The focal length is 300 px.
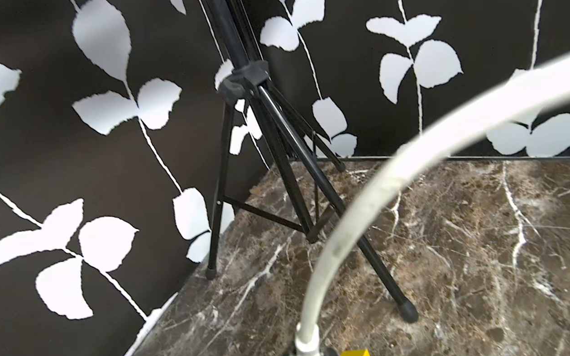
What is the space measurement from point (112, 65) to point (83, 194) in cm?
18.2

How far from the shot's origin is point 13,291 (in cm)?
38.4

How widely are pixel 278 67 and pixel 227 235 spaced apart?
363mm

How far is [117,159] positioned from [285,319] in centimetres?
33.5

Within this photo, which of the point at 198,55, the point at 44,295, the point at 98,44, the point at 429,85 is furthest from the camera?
the point at 198,55

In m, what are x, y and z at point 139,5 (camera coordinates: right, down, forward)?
(-0.226, -0.253, 0.503)

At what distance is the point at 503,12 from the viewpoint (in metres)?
0.437

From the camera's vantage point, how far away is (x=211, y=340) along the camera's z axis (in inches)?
17.13

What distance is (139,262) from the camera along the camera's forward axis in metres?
0.509

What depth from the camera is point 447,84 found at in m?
0.535

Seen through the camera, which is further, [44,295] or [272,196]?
[272,196]

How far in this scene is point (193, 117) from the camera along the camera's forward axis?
58.9 cm

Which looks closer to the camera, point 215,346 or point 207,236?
point 215,346

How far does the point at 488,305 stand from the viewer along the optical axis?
1.084 ft

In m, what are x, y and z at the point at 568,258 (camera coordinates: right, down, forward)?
(0.334, 0.089, 0.335)

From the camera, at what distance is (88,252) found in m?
0.450

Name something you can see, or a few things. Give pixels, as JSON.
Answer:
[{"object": "charging cable", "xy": [349, 217]}]

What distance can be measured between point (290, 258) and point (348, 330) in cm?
15.6
